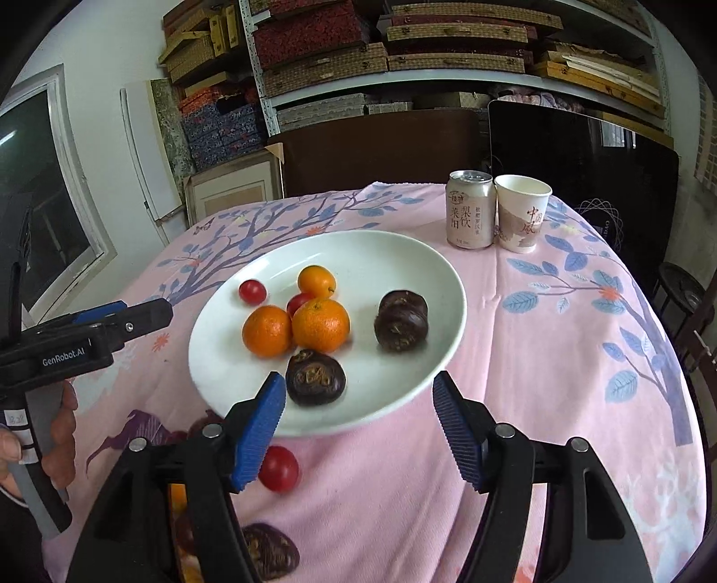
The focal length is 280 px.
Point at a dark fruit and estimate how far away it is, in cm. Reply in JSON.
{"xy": [315, 378], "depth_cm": 18.4}
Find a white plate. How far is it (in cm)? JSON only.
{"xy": [372, 251], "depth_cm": 31.6}
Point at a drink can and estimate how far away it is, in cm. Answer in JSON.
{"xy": [469, 209], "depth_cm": 28.7}
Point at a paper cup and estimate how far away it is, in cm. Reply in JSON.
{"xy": [522, 213], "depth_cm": 26.0}
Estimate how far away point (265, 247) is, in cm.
42.5
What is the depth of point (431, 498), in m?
0.132
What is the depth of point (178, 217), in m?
1.258
